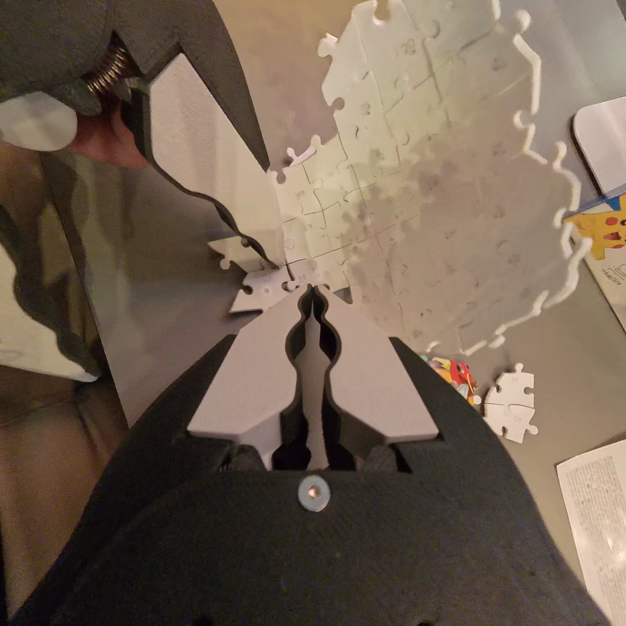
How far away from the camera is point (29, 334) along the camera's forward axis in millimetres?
89

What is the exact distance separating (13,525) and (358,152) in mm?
226

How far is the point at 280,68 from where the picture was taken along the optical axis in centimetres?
17.5

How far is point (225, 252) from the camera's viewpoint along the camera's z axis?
14.7cm

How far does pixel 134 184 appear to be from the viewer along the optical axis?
0.14m

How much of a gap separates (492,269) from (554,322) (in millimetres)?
159

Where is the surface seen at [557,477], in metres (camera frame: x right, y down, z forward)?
(0.169, 0.113, 0.181)

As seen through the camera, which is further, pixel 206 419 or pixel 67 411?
pixel 67 411

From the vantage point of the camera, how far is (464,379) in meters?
0.17

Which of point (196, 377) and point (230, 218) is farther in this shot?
point (230, 218)

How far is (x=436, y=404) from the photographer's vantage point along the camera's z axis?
7.1 centimetres

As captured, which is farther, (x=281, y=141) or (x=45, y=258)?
(x=281, y=141)

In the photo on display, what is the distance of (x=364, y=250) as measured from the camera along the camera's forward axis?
148mm

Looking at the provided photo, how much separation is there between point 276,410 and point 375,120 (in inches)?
4.96

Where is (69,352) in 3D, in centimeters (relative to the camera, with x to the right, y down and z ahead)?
(-9.6, 1.5, 10.3)

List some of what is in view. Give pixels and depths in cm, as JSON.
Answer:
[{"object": "partly built puzzle ball", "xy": [423, 209], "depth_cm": 12.2}, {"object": "grey table", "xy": [559, 338], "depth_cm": 20.1}, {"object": "printed sheet", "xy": [595, 525], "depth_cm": 18.3}]

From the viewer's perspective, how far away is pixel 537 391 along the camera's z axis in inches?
7.42

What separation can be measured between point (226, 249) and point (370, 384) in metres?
0.11
